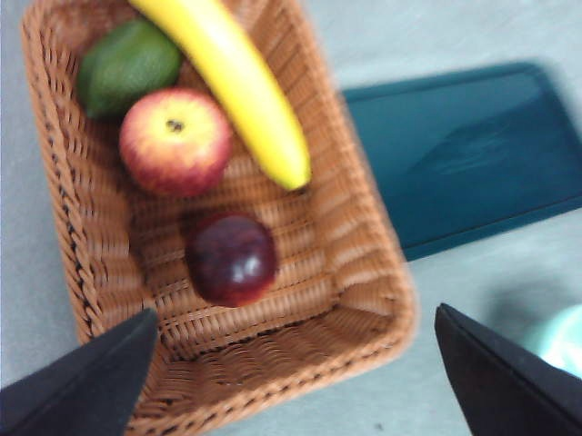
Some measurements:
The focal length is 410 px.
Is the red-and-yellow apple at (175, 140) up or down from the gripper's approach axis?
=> For pointing at the red-and-yellow apple at (175, 140), the required vertical shift in the gripper's frame is up.
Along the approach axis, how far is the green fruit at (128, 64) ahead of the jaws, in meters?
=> 0.185 meters along the approach axis.
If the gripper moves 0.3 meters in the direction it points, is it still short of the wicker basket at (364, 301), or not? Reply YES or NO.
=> NO
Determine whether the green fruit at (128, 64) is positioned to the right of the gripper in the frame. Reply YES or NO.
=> NO
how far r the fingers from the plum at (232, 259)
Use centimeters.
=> Close to 12.7 centimeters.
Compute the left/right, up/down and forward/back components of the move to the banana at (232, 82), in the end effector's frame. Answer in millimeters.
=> In the end effector's own frame, reaching the banana at (232, 82) takes a move of 46 millimeters left, 59 millimeters up and 193 millimeters forward.
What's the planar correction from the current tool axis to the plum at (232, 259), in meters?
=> Aligning the claw with the plum at (232, 259) in the gripper's own frame takes 0.040 meters left and 0.037 meters down.
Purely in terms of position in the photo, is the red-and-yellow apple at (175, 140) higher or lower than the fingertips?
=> In the photo, the red-and-yellow apple at (175, 140) appears higher than the fingertips.
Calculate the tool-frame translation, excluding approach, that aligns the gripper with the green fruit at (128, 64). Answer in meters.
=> To center the green fruit at (128, 64) on the tool axis, the gripper moves 0.112 meters left and 0.071 meters up.
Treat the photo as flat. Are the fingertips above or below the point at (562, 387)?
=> In the photo, the fingertips are above the point at (562, 387).
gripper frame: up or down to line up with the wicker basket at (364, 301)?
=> In the tool frame, the vertical direction toward the wicker basket at (364, 301) is down.
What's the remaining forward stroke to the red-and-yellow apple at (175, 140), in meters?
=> Something like 0.143 meters.
